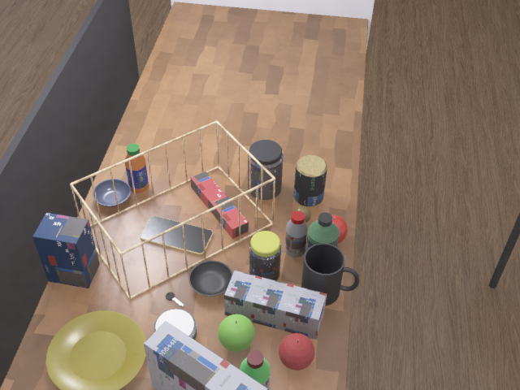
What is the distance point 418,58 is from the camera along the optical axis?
3559 millimetres

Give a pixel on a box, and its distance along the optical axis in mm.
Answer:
(67, 249), 1375 mm

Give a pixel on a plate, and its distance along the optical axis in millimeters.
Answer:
[96,352], 1351 millimeters

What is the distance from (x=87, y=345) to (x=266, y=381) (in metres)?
0.384

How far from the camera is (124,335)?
137.4cm

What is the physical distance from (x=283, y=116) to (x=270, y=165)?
1.132 feet

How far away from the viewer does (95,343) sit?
1365 millimetres

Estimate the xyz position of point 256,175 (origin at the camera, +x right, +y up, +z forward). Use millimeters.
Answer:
(-9, 45, 1597)

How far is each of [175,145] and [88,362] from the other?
659 millimetres

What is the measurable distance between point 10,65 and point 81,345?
2.486 meters

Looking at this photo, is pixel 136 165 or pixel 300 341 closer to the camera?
pixel 300 341

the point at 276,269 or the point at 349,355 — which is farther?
the point at 349,355

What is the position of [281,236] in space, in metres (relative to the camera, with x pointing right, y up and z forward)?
(0.050, -0.098, 1.574)

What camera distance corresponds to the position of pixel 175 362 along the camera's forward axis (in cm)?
116.8

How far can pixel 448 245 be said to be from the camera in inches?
104.88

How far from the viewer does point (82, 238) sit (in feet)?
4.539

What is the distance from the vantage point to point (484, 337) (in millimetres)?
2373

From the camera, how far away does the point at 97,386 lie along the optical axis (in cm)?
129.2

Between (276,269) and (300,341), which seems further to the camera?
(276,269)
